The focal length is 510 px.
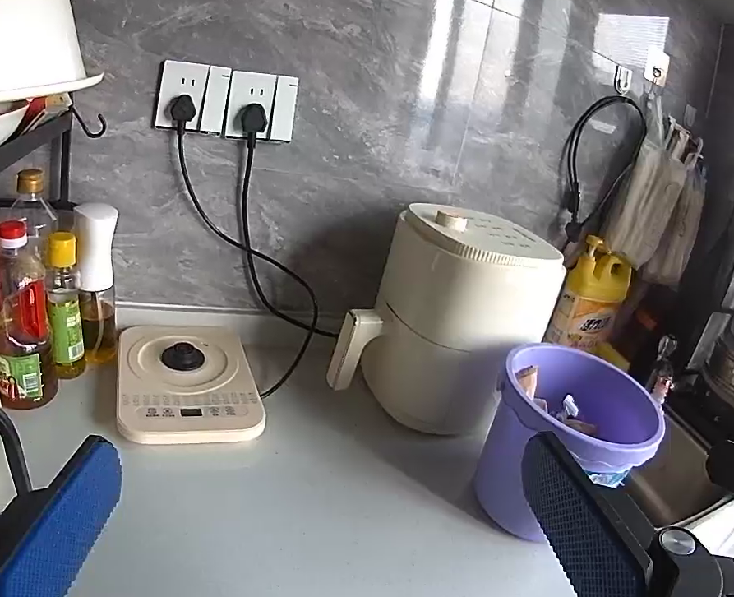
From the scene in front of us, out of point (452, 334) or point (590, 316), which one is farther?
point (590, 316)

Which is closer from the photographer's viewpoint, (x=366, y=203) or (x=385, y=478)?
(x=385, y=478)

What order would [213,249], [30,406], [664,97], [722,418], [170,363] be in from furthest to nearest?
[664,97] → [722,418] → [213,249] → [170,363] → [30,406]

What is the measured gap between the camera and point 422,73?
25.64 inches

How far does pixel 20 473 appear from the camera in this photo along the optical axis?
10.33 inches

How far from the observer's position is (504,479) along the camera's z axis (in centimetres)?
49.2

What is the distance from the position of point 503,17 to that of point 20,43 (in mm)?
647

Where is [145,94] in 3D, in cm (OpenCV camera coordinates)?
(-26.8, -25.3, 54.5)

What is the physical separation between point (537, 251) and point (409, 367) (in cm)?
21.1

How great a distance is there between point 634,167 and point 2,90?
2.980 ft

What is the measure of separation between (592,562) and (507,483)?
1.448 ft

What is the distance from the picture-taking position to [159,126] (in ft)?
1.85

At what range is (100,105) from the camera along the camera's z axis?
52.9 centimetres

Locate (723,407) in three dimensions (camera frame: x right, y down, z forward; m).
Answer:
(0.652, 0.193, 0.735)

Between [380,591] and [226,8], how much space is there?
2.165ft

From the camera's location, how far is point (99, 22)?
0.48m

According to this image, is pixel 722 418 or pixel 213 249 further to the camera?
pixel 722 418

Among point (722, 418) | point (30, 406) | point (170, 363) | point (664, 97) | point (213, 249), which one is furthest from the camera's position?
point (664, 97)

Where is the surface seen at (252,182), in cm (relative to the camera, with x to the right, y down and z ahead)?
(-14.9, -15.4, 64.5)

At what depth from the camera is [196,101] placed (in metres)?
0.56

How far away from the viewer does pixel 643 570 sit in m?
0.07

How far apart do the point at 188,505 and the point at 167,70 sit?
0.49m

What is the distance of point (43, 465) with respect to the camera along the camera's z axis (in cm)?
42.1
